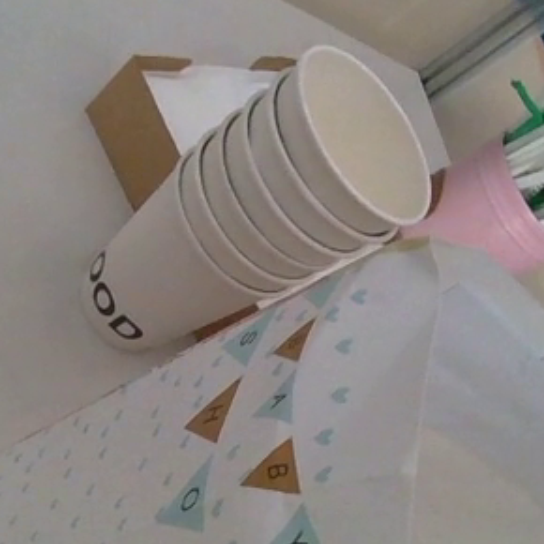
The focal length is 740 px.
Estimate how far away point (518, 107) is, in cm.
88.8
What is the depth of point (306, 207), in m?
0.309
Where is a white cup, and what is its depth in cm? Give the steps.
Location: (353, 145)
Opposite edges: (296, 66), (409, 225)
Apparent span = sqrt((409 - 296)^2 + (225 - 66)^2) = 195 px
Actual span: about 8.1 cm
Depth = focal length * actual span / apparent span = 740 * 8.1 / 195 = 30.7 cm
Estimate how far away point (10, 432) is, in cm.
36.6
